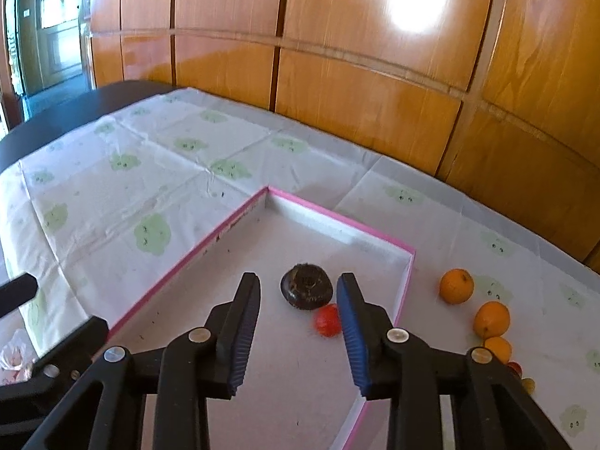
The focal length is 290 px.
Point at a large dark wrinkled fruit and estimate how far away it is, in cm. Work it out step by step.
Pixel: (305, 286)
Edge pixels: (295, 266), (317, 308)
Size in the image = √((317 - 295)² + (308 - 266)²) = 47 px
Physical size ≈ 4.3 cm
Depth = focal length · physical size / size in the image = 290 · 4.3 / 47 = 26.5 cm
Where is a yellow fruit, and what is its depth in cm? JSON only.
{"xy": [456, 286], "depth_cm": 26.3}
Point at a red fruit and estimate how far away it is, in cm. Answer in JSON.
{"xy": [326, 317], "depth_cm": 22.8}
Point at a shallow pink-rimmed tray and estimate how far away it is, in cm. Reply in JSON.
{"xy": [297, 423], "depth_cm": 17.1}
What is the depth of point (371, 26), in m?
0.42
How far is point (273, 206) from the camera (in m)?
0.35
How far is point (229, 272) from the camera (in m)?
0.27
